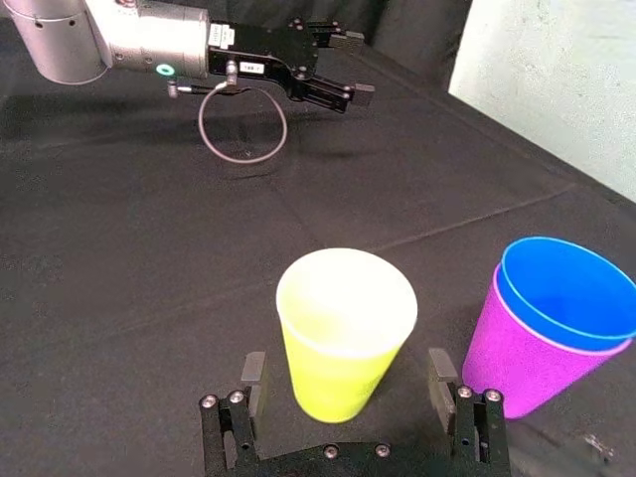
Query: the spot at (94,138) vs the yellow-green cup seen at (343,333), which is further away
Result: the spot at (94,138)
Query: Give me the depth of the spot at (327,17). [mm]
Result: about 766mm
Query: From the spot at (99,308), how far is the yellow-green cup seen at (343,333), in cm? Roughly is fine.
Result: about 17cm
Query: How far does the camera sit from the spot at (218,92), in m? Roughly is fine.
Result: about 0.35m
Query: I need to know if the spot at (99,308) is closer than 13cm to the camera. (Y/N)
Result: N
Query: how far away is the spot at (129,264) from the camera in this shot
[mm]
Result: about 290mm
